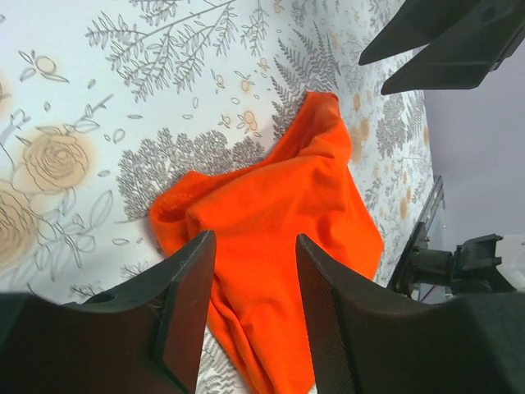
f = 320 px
Prompt: what depth is the fabric at <301, 190> at
In centimetres, please. Number only.
Response: 22.2

Prompt: Are you pointing at the fabric at <301, 190> closely enough that the miss is under 2 cm? (yes/no)
Response: No

